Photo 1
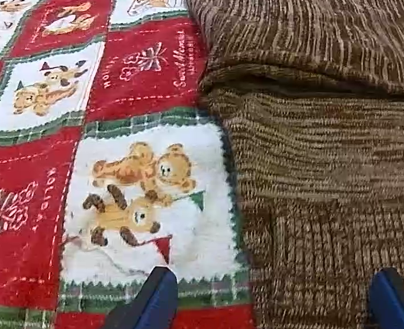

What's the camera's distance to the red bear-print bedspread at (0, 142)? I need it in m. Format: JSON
{"value_m": 0.183}

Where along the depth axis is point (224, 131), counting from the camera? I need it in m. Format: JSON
{"value_m": 0.170}

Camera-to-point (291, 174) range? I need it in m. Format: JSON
{"value_m": 0.146}

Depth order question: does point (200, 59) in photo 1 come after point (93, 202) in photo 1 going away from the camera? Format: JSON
{"value": true}

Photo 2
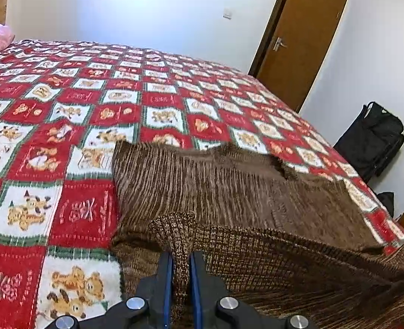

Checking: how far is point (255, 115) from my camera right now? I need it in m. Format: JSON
{"value_m": 0.688}

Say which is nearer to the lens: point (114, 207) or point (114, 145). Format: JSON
{"value": "point (114, 207)"}

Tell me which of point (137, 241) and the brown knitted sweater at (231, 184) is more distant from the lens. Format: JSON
{"value": "brown knitted sweater at (231, 184)"}

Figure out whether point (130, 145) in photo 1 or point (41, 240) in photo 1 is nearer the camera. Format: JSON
{"value": "point (41, 240) in photo 1"}

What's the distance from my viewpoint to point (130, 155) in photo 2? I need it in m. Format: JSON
{"value_m": 0.305}

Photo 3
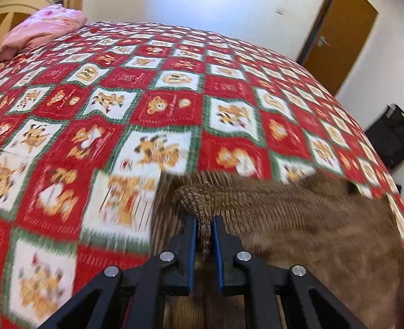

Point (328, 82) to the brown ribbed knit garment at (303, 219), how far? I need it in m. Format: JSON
{"value_m": 2.719}

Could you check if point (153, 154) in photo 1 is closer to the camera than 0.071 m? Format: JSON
{"value": false}

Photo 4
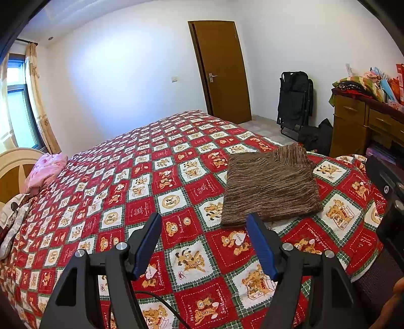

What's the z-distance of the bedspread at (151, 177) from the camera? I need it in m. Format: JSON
{"value_m": 0.554}

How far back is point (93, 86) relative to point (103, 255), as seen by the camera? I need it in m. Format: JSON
{"value_m": 1.599}

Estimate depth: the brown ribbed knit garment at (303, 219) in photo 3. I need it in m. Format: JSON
{"value_m": 0.152}

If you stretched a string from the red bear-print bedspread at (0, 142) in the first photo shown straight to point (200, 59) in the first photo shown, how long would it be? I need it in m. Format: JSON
{"value_m": 0.130}

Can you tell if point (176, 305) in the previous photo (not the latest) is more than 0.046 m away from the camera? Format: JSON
{"value": true}

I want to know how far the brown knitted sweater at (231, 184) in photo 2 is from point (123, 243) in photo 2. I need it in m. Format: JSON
{"value_m": 0.183}

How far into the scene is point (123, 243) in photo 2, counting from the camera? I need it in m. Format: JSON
{"value_m": 0.194}

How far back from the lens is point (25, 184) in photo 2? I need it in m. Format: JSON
{"value_m": 0.220}

